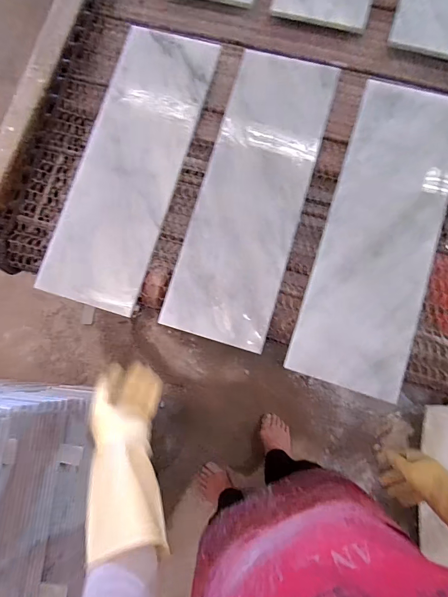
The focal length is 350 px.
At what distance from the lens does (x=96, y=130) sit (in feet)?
1.912

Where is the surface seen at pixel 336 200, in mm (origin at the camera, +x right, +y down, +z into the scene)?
(172, -150, 543)

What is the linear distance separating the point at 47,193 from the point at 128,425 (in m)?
0.408

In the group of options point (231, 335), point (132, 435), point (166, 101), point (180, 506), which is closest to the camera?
point (132, 435)

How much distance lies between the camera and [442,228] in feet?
1.739

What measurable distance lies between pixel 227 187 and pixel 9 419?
0.538 m

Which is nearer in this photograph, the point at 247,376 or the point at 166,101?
the point at 166,101

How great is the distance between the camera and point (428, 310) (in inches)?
20.38

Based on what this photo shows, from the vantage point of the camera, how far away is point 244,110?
573 mm

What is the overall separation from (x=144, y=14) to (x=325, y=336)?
0.662 meters

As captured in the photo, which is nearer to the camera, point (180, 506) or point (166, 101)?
point (166, 101)

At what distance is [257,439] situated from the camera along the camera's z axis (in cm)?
121.9

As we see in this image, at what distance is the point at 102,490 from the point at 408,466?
48.8 cm

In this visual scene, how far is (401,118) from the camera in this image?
1.851 ft

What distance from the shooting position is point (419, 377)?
0.521m

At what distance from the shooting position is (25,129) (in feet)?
2.005

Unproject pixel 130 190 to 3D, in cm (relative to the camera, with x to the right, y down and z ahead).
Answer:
(-14.8, -17.1, 56.3)

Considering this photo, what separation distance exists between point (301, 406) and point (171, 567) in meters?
0.658

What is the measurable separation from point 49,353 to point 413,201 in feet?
4.344

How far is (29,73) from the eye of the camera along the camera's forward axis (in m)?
0.634

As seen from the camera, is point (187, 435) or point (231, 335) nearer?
point (231, 335)

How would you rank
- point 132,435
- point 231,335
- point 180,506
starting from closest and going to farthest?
point 132,435, point 231,335, point 180,506

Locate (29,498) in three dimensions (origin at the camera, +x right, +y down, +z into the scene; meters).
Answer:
(-0.373, 0.383, 0.680)
